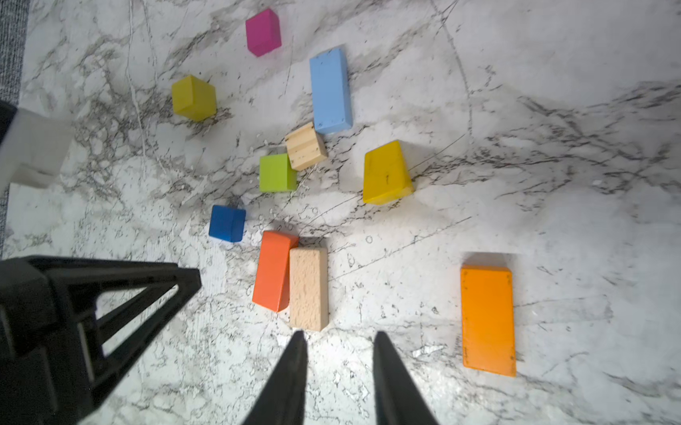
[request] quick check: the yellow cube at pixel <194, 97> or the yellow wedge at pixel <384, 174> closer to cam?
[reply] yellow wedge
[request] quick check: the spot at pixel <205, 202> or the green cube at pixel <276, 174> closer to cam?
[reply] green cube at pixel <276, 174>
[request] quick check: the tan cube at pixel <306, 145> or the orange brick at pixel <487, 320> closer to cam?
[reply] orange brick
[request] quick check: the spot at pixel <608, 226> or the light blue brick at pixel <330, 90> closer to cam?
[reply] spot at pixel <608, 226>
[request] quick check: the spot at pixel <24, 90> or the blue cube at pixel <227, 222> closer to cam?
[reply] blue cube at pixel <227, 222>
[request] quick check: the magenta cube at pixel <263, 33> or the spot at pixel <79, 78> closer to cam?
[reply] magenta cube at pixel <263, 33>
[request] Which sits closer to the camera, the spot at pixel <428, 192> or the spot at pixel <183, 46>, in this frame?
[reply] spot at pixel <428, 192>
[request] How far off is the spot at pixel <444, 113> from whoever took this picture? [centimeters] Just the number.
[reply] 19.2
